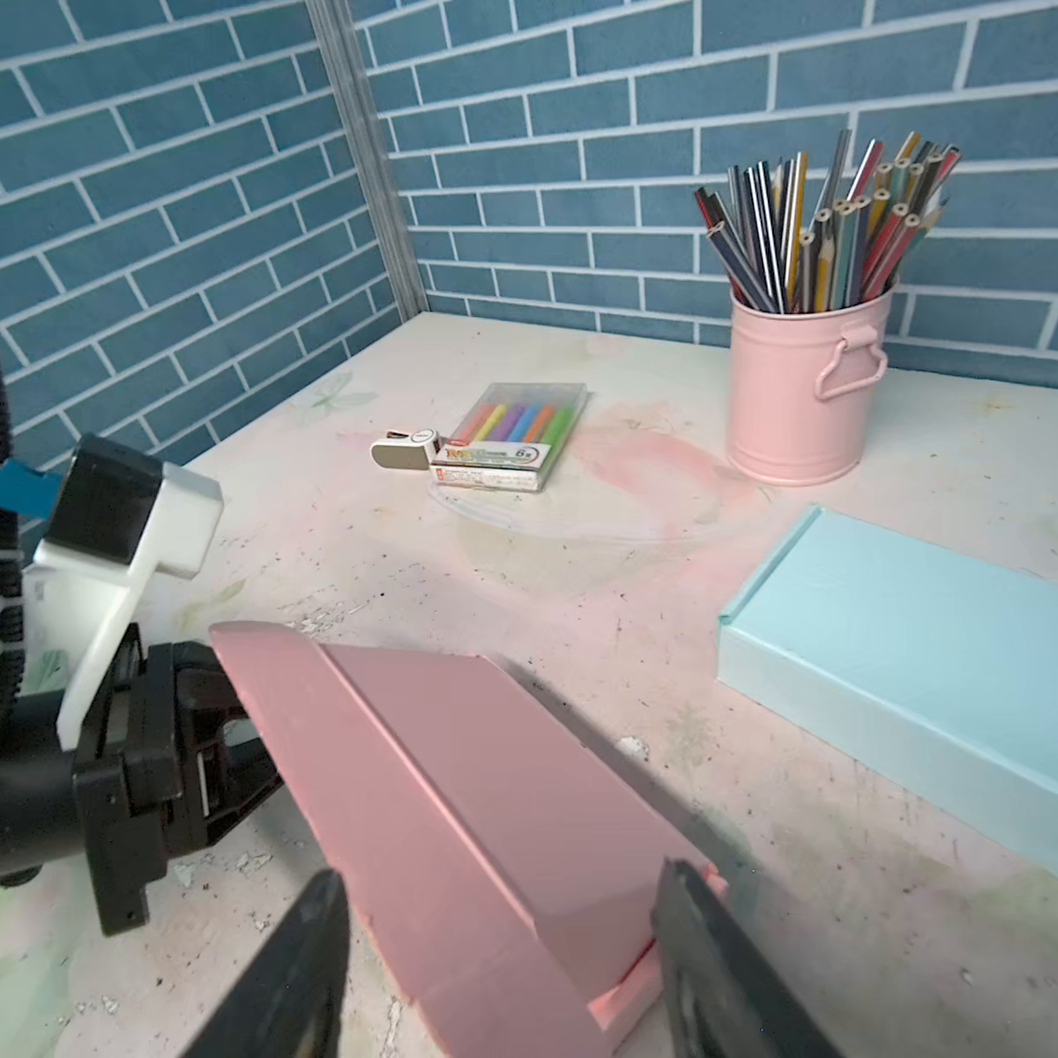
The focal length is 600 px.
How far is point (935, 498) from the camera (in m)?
0.39
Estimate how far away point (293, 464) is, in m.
0.61
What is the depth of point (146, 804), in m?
0.19
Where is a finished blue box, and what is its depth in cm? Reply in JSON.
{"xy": [982, 681], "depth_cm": 25.1}
